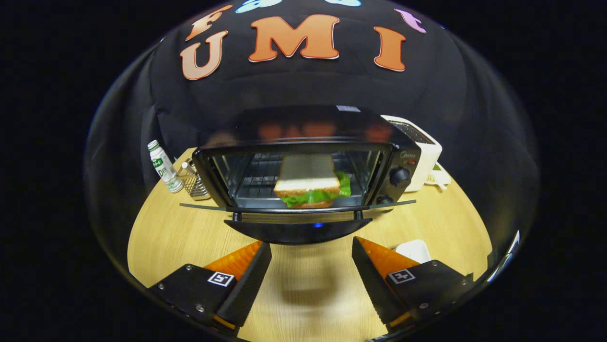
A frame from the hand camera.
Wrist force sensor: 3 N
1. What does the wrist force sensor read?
3 N
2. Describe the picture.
A fisheye view shows an open gripper facing kitchen items on a light wooden table, with colorful letters on a dark backdrop behind.
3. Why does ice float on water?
Ice floats because it is less dense than liquid water.
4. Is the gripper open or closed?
It is open.
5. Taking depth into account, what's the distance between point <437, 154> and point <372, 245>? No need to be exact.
0.31 metres
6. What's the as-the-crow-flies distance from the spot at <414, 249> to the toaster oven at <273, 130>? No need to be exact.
0.33 metres
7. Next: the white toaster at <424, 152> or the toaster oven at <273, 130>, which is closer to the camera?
the toaster oven
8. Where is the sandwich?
The sandwich is in the black toaster oven.
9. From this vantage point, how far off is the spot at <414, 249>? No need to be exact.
0.19 metres
